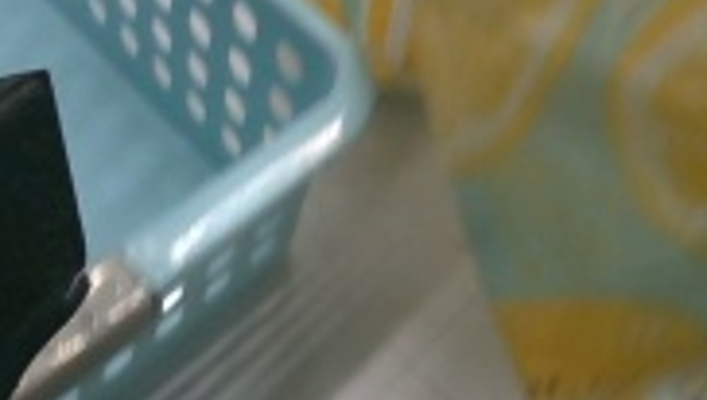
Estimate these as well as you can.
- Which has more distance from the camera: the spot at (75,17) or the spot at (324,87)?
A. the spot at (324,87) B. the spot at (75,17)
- B. the spot at (75,17)
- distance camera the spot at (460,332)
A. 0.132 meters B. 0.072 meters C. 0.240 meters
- C. 0.240 meters
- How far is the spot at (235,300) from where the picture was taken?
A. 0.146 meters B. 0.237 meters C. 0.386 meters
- B. 0.237 meters
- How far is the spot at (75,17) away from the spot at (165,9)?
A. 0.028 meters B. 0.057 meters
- B. 0.057 meters
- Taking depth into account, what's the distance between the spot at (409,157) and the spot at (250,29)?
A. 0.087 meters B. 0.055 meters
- A. 0.087 meters
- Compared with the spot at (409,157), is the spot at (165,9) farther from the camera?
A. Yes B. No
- B. No
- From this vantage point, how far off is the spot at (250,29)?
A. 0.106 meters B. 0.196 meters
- B. 0.196 meters
